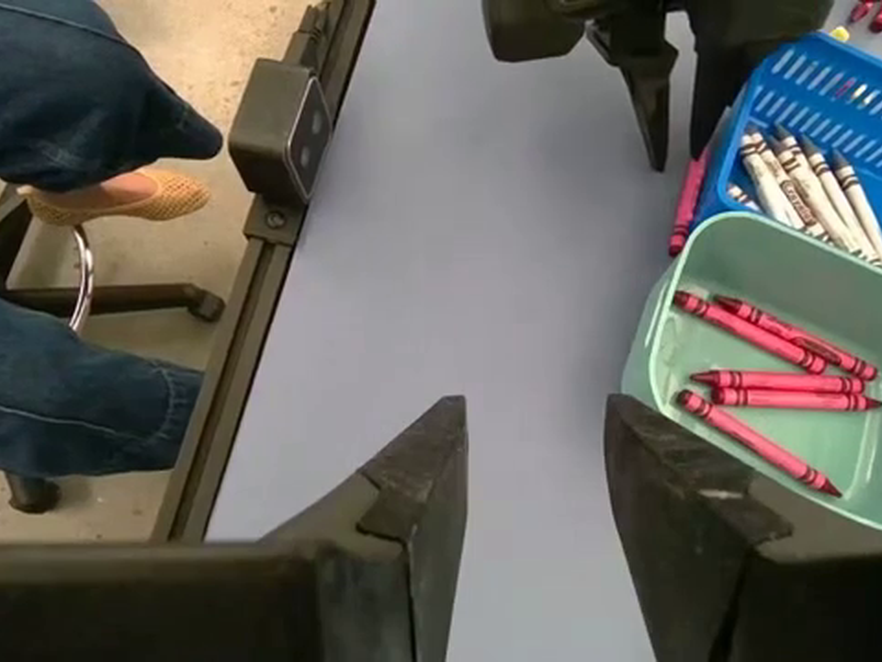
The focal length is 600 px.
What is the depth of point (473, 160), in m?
0.311
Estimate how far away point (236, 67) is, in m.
1.127
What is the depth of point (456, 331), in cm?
28.9
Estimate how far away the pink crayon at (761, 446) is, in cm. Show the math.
Physical size: about 9.3 cm
Edges: (678, 395), (841, 495)
Size in the image = sqrt((841 - 678)^2 + (495 - 395)^2) = 191 px
Distance from the camera = focal length * physical size / size in the image = 600 * 9.3 / 191 = 29.2 cm
